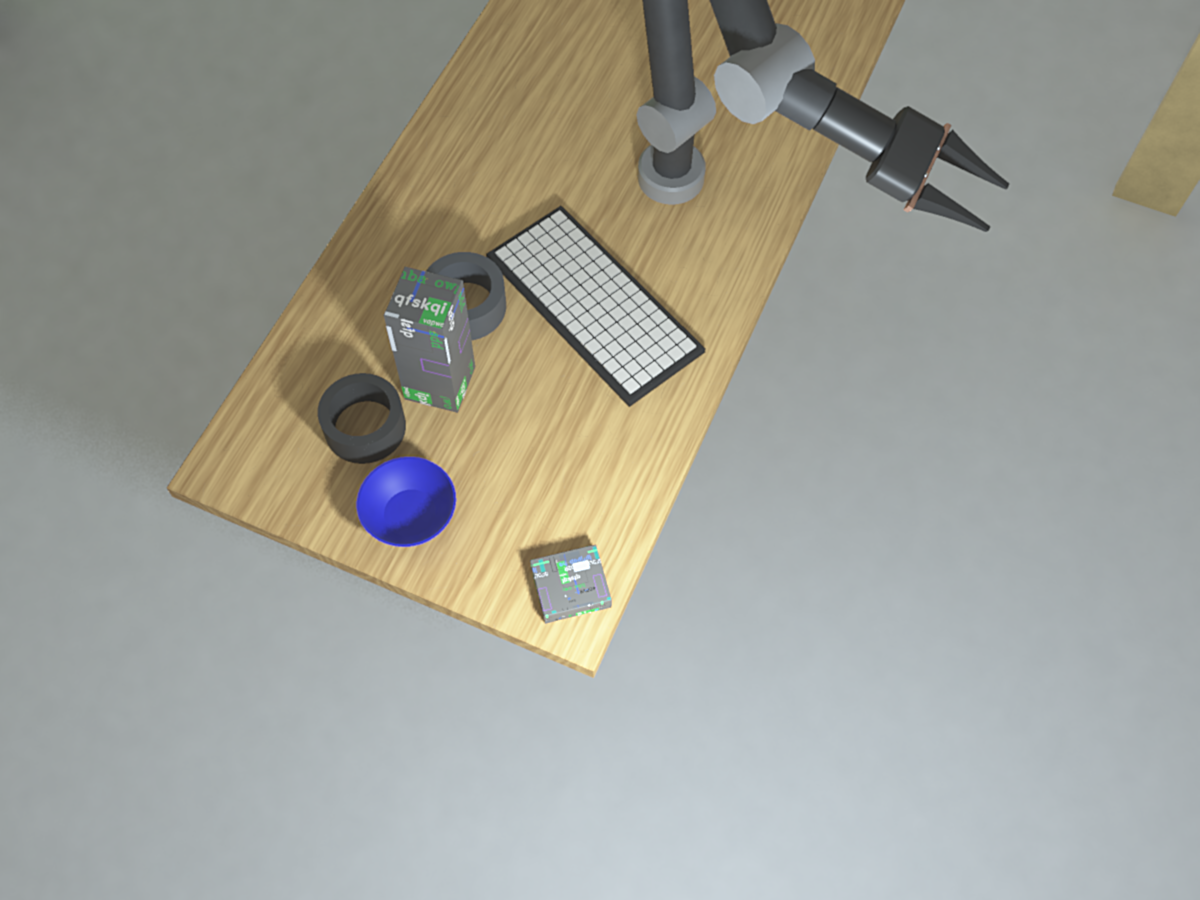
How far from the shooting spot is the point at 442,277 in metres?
1.54

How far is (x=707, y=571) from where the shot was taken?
2.32 metres

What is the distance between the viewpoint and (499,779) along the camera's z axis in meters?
2.15

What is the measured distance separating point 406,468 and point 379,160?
1.30m

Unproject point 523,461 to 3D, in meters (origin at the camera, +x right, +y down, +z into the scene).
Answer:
(-0.096, 0.014, 1.646)

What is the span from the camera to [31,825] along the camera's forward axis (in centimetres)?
210.6

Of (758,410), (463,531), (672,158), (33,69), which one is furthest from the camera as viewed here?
(33,69)

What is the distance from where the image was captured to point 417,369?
1604 mm

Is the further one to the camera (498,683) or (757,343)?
(757,343)

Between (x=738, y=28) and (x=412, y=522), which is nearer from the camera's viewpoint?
(x=738, y=28)

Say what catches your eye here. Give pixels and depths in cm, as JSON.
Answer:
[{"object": "box", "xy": [570, 584], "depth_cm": 154.2}, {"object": "keyboard", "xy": [596, 305], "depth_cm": 173.4}]

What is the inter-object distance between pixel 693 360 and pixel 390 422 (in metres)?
0.40

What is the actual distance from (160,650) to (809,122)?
147.4 centimetres

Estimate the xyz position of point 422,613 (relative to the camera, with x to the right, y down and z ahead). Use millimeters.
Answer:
(-307, 283, 2276)

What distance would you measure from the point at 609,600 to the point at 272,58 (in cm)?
183.1

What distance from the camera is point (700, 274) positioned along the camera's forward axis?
177.9 centimetres

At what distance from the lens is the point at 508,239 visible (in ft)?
5.86

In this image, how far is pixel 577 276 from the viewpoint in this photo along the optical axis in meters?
1.76
